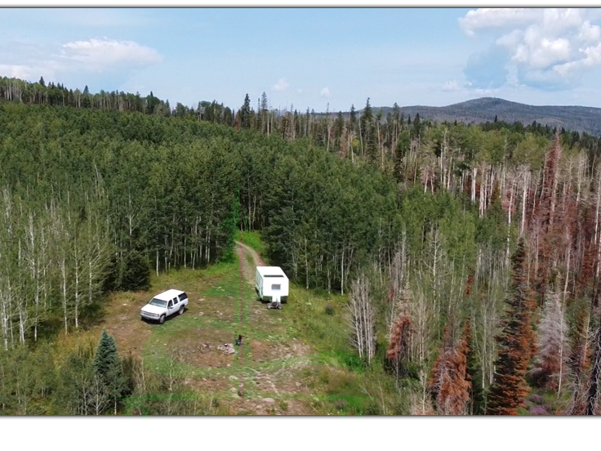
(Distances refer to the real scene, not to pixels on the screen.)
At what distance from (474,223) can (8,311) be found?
40.3 m

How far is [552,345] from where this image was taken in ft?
112

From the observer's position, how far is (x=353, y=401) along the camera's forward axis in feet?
85.2

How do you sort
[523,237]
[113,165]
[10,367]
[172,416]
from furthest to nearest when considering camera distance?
[523,237], [113,165], [10,367], [172,416]

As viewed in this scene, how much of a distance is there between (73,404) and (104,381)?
169cm

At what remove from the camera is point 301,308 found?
4031cm

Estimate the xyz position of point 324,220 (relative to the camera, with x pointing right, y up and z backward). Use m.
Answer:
(2.18, 0.48, -48.89)

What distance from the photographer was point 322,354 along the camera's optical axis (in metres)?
32.0

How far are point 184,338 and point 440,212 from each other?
32203 millimetres

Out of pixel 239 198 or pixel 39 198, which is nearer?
pixel 39 198

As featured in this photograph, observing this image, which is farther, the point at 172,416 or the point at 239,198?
the point at 239,198

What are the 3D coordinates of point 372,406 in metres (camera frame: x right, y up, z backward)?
(3.22, -8.05, -24.09)

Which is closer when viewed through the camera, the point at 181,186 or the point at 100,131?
the point at 181,186

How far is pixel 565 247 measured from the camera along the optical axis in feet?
190

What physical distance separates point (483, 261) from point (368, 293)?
21.0 metres

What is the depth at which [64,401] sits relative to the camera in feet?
69.7

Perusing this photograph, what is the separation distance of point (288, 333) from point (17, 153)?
114 feet

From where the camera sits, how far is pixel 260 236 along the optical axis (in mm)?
59362

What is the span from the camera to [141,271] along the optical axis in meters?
41.4

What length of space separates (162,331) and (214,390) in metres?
8.90

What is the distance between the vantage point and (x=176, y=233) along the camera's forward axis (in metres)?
47.4

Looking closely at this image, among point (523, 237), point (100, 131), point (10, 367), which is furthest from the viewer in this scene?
point (100, 131)

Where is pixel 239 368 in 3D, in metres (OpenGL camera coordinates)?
(-3.13, -7.39, -27.99)
